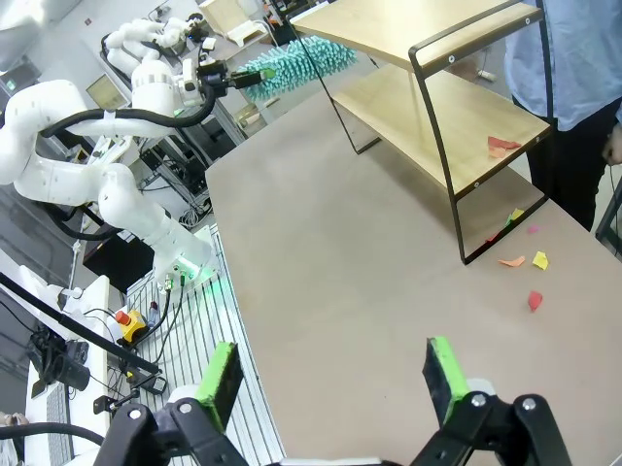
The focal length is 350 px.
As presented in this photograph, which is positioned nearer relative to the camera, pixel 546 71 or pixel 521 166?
pixel 546 71

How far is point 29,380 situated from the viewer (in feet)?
3.193

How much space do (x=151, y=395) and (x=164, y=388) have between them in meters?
0.055

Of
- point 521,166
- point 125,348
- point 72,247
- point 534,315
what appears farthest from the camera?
point 72,247

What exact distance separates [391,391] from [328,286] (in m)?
0.226

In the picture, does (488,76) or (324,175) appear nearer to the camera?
(324,175)

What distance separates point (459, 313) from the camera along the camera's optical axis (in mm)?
486

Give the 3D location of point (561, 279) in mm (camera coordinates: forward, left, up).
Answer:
(430, -377, -56)

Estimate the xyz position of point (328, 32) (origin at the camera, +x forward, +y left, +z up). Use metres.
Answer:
(0.441, -0.027, 0.300)

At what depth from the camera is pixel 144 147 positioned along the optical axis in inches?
83.49

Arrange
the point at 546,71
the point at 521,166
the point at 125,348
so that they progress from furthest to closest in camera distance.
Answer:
the point at 521,166 → the point at 125,348 → the point at 546,71

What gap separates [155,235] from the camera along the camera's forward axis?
90.9 cm

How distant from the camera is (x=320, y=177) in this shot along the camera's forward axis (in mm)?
818

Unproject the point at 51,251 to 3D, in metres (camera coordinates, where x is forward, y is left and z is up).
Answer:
(3.160, 2.884, -0.115)

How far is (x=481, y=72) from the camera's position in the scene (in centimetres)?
217.5

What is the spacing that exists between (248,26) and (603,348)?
7.878ft

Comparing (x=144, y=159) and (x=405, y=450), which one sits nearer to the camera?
(x=405, y=450)

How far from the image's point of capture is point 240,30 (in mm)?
1987

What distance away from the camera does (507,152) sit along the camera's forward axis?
16.16 inches

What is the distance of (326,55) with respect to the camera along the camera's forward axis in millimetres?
743

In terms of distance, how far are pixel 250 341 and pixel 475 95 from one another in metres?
0.592

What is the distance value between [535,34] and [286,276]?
695mm

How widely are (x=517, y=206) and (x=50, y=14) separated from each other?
22.549 ft
